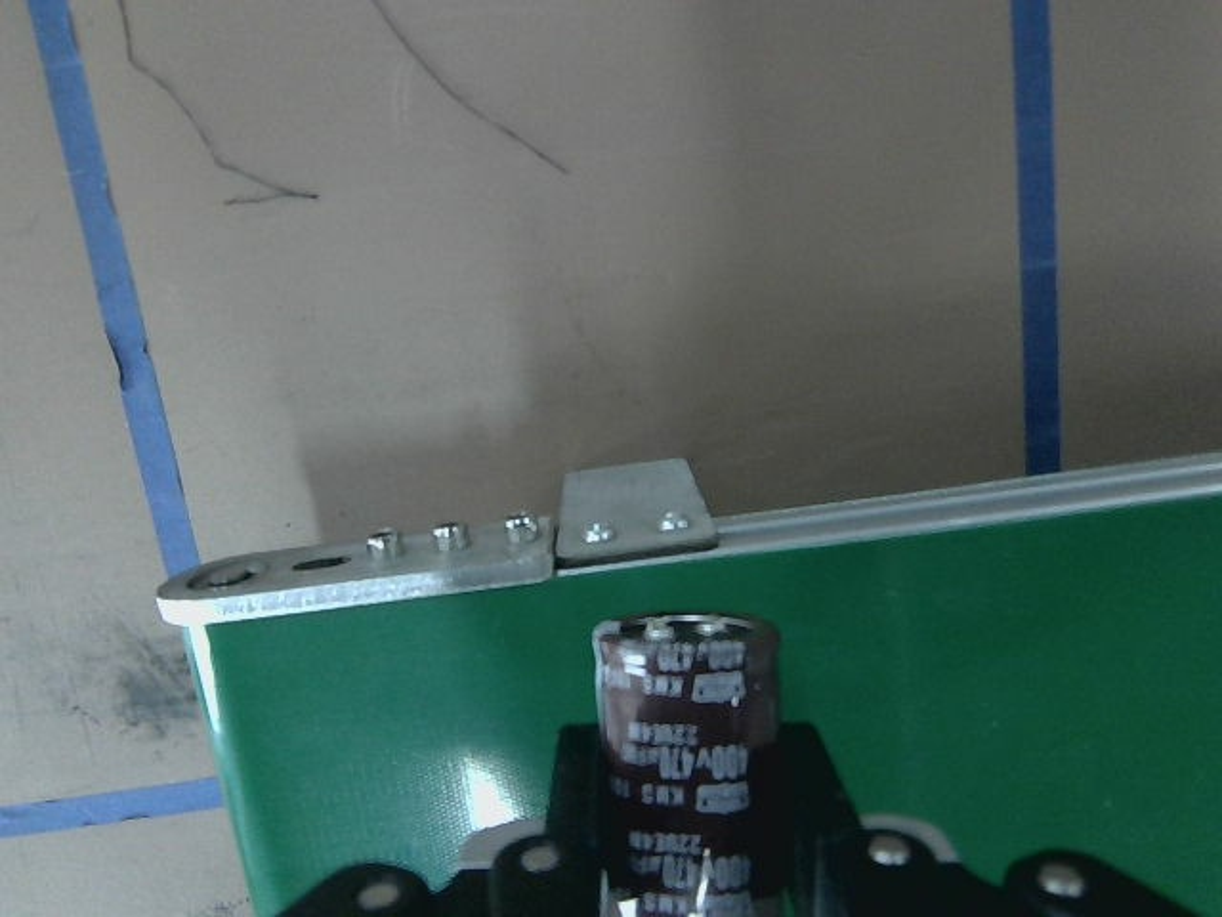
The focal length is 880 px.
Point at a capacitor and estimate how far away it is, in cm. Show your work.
Pixel: (684, 682)
Opposite edges: (606, 768), (780, 762)
Apparent span = sqrt((780 - 606)**2 + (768 - 762)**2) = 174 px
Actual span ~ 2.7 cm
Distance = focal length * actual span / apparent span = 880 * 2.7 / 174 = 13.7 cm
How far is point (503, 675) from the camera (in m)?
0.184
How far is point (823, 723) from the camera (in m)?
0.189
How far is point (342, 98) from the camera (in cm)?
22.3
